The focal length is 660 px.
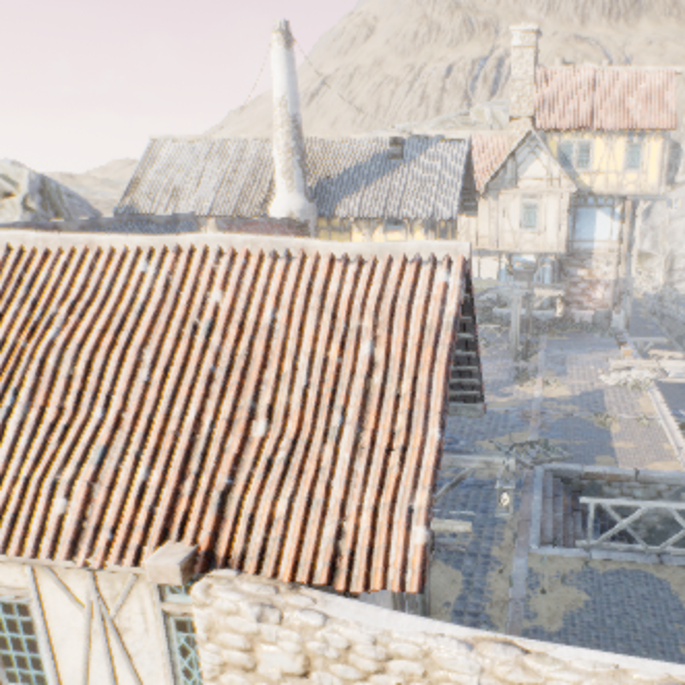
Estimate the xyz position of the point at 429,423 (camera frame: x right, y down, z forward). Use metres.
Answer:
(0.96, 0.89, 7.16)

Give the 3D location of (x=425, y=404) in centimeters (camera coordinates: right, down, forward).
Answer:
(93, 70, 725)

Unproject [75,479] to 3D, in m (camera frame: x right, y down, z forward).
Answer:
(-2.88, 1.56, 7.81)

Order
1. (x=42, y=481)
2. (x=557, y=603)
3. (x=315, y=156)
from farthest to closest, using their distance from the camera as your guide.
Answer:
(x=315, y=156)
(x=557, y=603)
(x=42, y=481)

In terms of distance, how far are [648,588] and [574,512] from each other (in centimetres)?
470

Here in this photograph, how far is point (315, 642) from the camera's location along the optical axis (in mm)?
5877

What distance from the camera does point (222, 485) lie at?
7279 mm

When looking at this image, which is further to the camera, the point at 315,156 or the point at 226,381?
the point at 315,156

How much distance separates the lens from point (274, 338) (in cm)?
831

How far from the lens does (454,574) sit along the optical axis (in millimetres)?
11673

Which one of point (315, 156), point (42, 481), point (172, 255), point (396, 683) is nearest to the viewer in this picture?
point (396, 683)

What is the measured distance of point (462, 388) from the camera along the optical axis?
11.2 metres

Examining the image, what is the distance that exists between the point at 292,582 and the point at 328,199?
21.9 metres

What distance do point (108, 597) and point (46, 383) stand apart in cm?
272

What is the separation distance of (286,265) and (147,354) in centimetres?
200

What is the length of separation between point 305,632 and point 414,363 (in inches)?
125

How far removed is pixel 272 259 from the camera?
895cm

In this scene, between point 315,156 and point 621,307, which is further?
point 621,307

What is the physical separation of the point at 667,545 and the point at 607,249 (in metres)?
26.0

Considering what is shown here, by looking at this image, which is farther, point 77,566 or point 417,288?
point 417,288

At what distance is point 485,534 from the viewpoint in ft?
42.9

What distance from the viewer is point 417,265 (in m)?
8.38

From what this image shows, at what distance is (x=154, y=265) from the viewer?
30.6 ft
